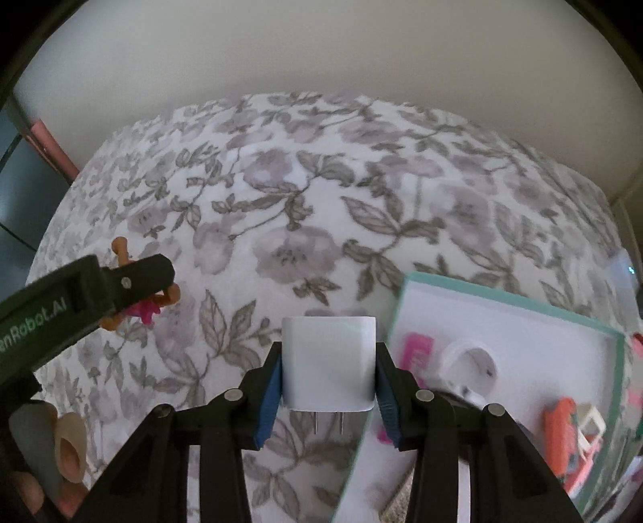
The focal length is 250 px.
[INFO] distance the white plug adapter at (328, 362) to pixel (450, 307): 12.6 cm
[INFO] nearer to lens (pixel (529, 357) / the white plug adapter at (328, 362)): The white plug adapter at (328, 362)
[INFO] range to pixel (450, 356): 13.9 cm
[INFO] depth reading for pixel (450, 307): 17.8 cm
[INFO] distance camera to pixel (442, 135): 25.4 cm
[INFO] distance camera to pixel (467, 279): 18.9 cm
